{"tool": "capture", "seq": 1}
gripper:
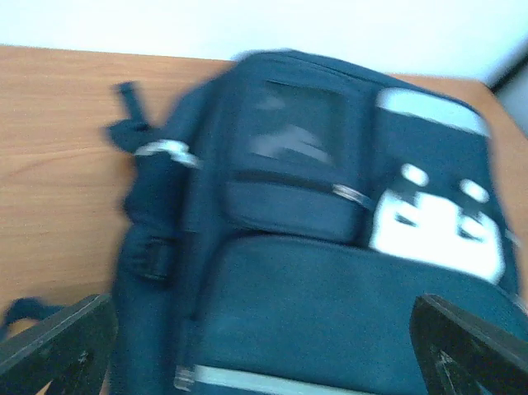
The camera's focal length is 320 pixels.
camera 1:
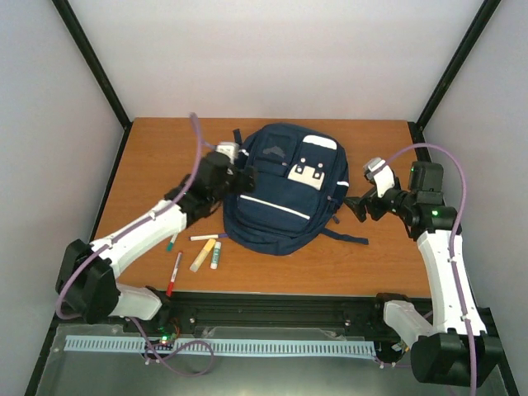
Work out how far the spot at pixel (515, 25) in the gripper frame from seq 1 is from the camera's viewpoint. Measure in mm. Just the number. 575
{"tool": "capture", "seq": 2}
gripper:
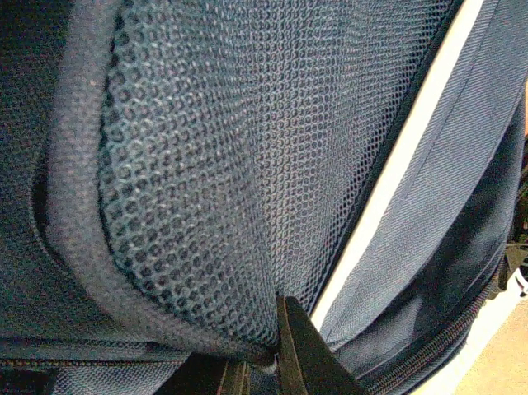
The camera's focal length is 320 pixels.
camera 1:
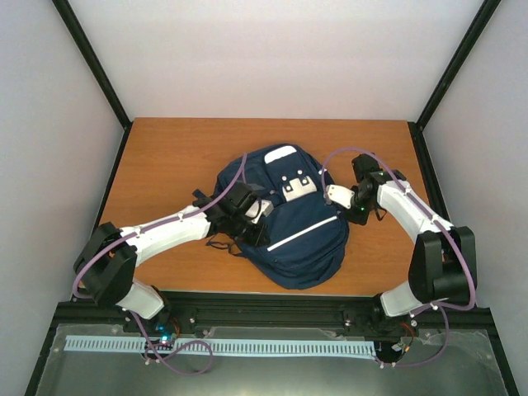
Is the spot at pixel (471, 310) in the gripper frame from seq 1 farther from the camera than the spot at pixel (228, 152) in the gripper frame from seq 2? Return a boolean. true
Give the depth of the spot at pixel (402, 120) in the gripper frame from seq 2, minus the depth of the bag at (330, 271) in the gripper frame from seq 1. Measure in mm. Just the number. -118
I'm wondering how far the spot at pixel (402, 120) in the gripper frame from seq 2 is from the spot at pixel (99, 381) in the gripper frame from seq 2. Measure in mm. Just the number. 136
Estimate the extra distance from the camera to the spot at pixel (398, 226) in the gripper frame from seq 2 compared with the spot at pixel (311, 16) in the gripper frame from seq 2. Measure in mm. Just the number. 50
